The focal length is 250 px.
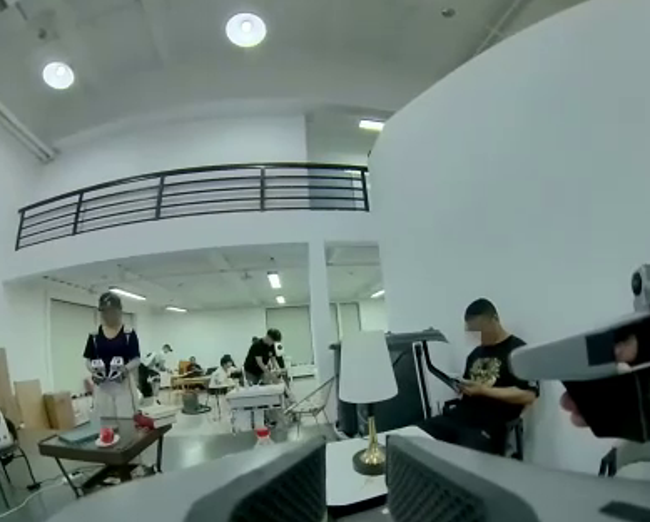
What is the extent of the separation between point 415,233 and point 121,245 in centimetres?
371.3

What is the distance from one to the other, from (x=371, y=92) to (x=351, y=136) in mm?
1014

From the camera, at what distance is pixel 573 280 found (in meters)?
0.888

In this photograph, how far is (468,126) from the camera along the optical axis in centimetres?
166.1

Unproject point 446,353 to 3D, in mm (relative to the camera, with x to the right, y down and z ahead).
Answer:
(867, 639, 1577)

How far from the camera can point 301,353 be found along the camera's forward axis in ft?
18.125

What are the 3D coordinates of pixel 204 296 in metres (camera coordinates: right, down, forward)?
(-2.804, 0.757, 5.631)

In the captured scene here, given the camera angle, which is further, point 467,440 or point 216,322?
point 216,322

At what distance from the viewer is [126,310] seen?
18.211 feet

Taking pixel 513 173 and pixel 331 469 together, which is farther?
pixel 513 173

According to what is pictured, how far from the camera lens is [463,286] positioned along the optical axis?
169.3 centimetres

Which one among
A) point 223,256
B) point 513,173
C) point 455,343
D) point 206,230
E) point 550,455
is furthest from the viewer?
point 223,256

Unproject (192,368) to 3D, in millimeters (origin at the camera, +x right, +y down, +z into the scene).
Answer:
(-3186, 2414, 5317)

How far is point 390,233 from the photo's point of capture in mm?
3023

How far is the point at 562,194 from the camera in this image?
975 mm

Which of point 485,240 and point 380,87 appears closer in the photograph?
point 485,240

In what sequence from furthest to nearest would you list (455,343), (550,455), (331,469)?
(455,343) > (550,455) > (331,469)

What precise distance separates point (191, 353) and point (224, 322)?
111.9 centimetres

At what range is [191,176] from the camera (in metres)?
3.604

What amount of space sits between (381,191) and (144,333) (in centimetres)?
623.1

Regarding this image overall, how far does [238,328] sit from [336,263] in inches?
120.03

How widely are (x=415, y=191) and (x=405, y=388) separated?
1.869 metres

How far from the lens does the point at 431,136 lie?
2145 mm
